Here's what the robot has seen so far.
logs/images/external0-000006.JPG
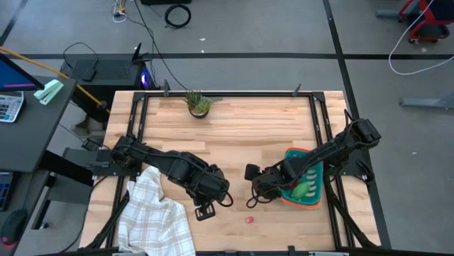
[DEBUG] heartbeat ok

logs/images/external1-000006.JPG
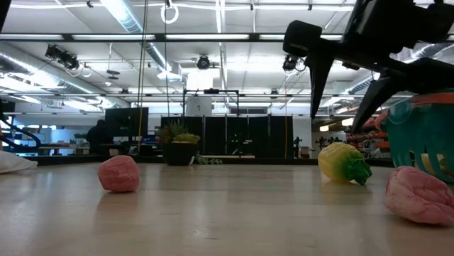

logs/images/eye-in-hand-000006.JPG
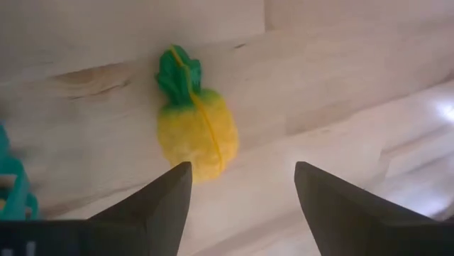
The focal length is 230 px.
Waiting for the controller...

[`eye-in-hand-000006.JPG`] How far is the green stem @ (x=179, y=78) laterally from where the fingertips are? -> left 1.4 inches
